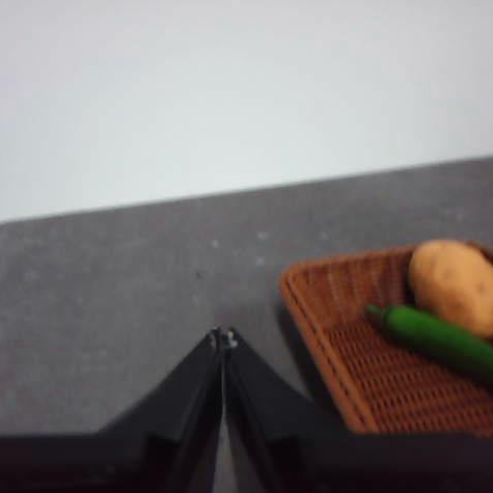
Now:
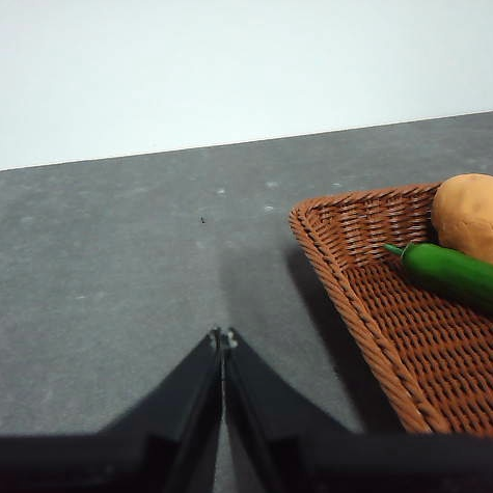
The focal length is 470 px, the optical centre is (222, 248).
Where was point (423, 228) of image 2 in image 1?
[401, 290]
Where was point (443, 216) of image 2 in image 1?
[418, 280]
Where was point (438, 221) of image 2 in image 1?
[414, 284]
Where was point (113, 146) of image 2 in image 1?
[111, 197]
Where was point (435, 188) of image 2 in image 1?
[410, 252]
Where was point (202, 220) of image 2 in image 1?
[198, 274]
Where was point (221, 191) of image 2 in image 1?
[215, 243]
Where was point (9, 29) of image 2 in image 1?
[14, 93]
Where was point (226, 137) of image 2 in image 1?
[219, 187]
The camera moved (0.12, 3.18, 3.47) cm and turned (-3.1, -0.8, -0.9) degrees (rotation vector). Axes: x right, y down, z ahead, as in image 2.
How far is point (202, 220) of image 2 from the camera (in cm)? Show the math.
In image 1: (198, 274)
Lens distortion: small
Without the rotation = (198, 274) rotated by (3.1, 0.8, 0.9) degrees = (204, 248)
Shift in y = 248 - 220 = 28 px
Pixels from centre = 248 - 248 = 0 px
Depth = (focal length * move down - pixels from centre * move ahead) / shift = (470 * 3.18 - 0 * 3.47) / 28 = (1494.6 - 0) / 28 = 1494.6 / 28 = 53.4 cm
